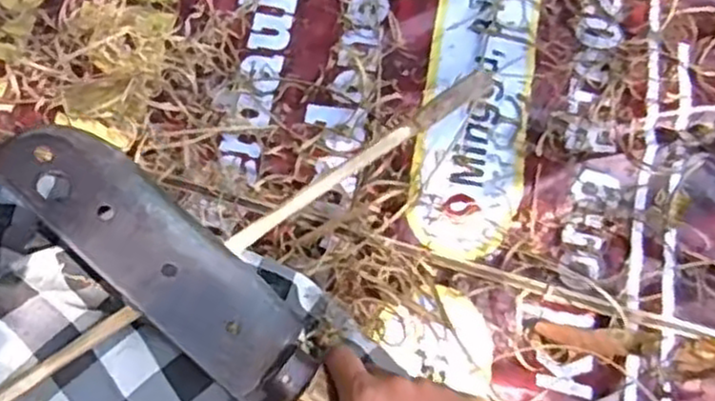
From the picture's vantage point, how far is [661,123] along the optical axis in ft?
2.41

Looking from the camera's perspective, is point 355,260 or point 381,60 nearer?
point 355,260

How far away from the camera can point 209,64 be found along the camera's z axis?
720 millimetres

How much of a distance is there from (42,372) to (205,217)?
25.8 cm

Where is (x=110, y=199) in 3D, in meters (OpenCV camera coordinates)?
(-0.153, -0.001, 0.451)

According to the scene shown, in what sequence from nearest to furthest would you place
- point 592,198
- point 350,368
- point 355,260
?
point 350,368, point 355,260, point 592,198

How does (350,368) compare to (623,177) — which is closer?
(350,368)

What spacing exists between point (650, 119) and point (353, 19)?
11.86 inches

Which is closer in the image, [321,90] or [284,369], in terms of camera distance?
[284,369]

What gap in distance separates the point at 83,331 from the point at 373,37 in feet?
1.40

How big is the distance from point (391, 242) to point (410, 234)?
0.03 meters

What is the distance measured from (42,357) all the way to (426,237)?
0.35 meters

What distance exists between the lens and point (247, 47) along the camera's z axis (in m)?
0.74

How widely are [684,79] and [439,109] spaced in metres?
0.34

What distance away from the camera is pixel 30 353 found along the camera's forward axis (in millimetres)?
439

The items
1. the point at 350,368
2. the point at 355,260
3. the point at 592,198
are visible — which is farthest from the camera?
the point at 592,198

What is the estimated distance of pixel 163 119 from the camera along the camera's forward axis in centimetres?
70.5

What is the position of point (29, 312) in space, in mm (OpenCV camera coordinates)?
(-205, 70, 450)

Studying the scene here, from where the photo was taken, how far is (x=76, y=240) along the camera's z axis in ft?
1.42

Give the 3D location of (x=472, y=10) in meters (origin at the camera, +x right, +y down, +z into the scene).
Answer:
(0.115, -0.192, 0.764)

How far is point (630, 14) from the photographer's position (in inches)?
30.57

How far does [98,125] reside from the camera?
688mm

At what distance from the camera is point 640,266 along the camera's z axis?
688 millimetres
